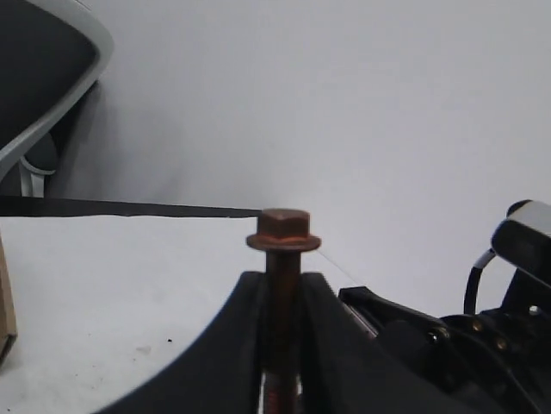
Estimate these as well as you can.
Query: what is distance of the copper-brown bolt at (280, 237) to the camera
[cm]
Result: 11.1 cm
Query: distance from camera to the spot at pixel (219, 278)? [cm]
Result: 58.3 cm
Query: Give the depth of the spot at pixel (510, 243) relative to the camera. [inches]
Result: 7.6 in
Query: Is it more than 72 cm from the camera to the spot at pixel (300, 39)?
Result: yes
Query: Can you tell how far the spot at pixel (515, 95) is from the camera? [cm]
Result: 62.8 cm
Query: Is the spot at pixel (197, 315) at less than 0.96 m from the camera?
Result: yes
